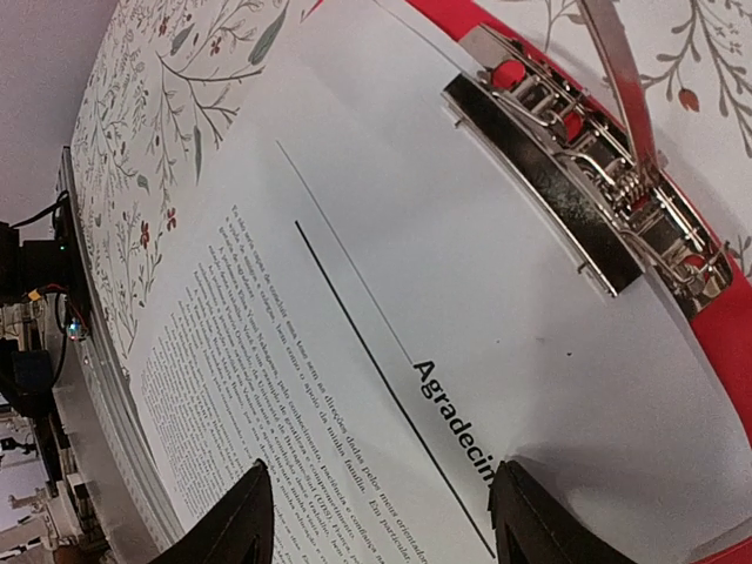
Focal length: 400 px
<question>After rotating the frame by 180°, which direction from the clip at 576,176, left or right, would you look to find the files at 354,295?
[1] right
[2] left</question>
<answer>1</answer>
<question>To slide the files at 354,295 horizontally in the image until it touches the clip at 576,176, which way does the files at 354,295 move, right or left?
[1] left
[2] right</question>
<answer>2</answer>
